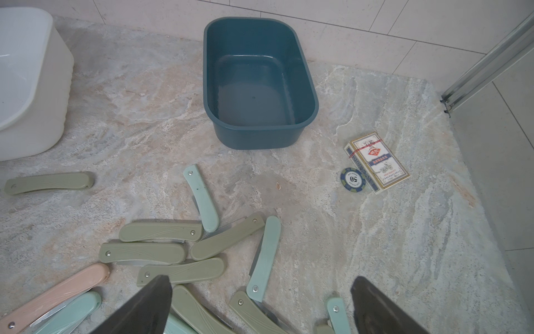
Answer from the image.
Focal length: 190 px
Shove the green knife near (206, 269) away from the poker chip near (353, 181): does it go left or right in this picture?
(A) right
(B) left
(B) left

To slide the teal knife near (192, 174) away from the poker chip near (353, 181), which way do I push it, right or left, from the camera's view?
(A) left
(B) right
(A) left

